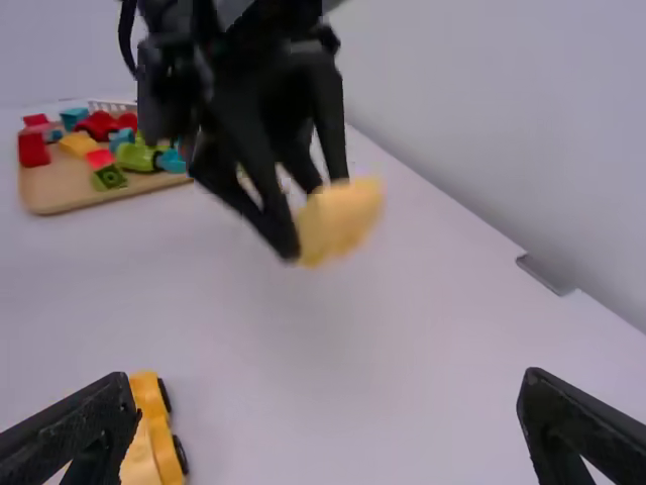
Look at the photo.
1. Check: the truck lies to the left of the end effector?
yep
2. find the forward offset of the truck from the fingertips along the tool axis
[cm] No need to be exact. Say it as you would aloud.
eight centimetres
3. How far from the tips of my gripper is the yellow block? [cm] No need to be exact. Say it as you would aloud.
eight centimetres
